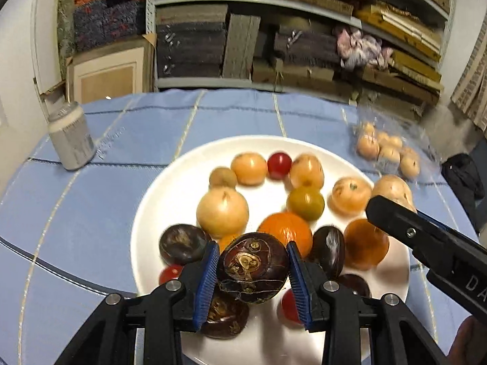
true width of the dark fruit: 38 mm
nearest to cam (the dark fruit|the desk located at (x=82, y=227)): the dark fruit
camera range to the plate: 173 mm
